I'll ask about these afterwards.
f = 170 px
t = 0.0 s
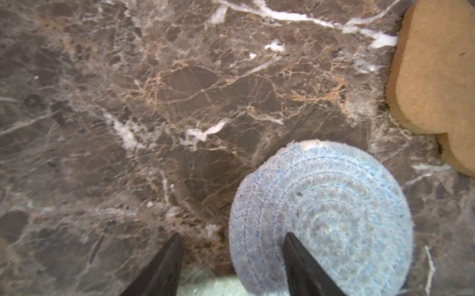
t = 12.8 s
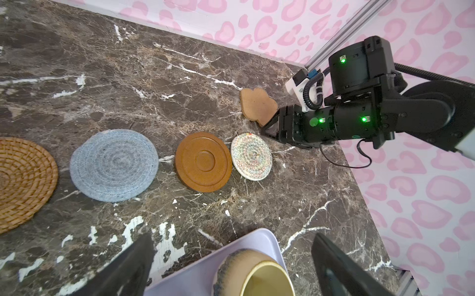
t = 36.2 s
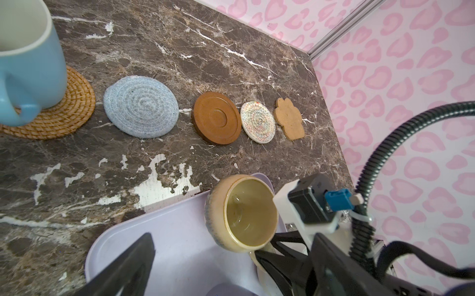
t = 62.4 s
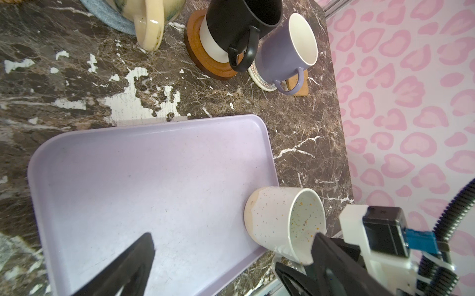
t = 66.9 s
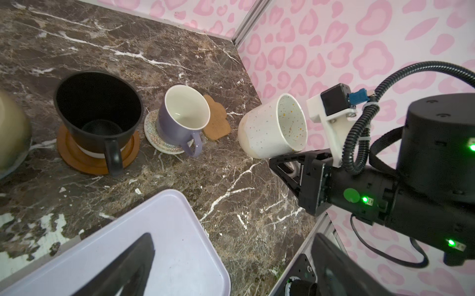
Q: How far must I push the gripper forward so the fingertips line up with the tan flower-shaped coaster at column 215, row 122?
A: ~14.4 inches
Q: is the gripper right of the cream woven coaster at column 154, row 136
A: yes
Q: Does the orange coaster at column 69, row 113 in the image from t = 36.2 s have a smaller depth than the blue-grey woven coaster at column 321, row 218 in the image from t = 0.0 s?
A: no
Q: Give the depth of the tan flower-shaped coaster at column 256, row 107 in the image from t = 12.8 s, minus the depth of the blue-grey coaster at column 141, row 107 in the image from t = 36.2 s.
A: 6.5 inches
